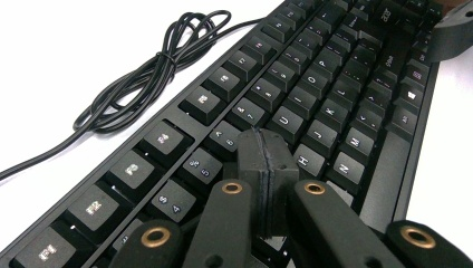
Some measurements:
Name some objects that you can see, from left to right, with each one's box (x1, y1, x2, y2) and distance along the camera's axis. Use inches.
black computer keyboard: [0, 0, 442, 267], 5.9 in
black coiled cable: [0, 10, 260, 181], 6.9 in

